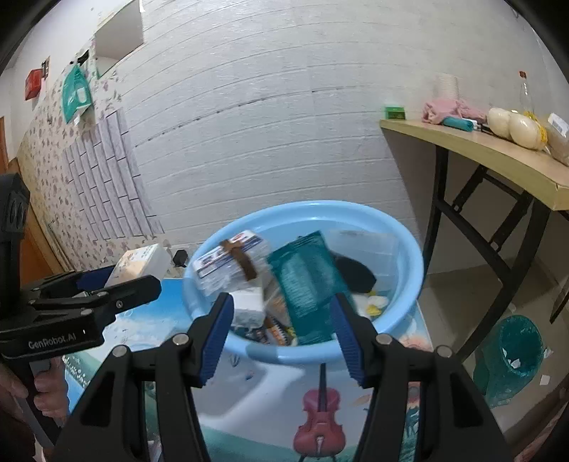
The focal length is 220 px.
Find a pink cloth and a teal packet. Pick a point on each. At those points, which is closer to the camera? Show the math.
Pink cloth: pixel (441, 108), depth ≈ 35.8 cm
Teal packet: pixel (303, 267), depth ≈ 17.1 cm
Depths: 17.1 < 35.8
Closer to the camera: teal packet
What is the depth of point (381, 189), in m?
0.67
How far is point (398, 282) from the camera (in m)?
0.19
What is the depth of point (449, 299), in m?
0.76
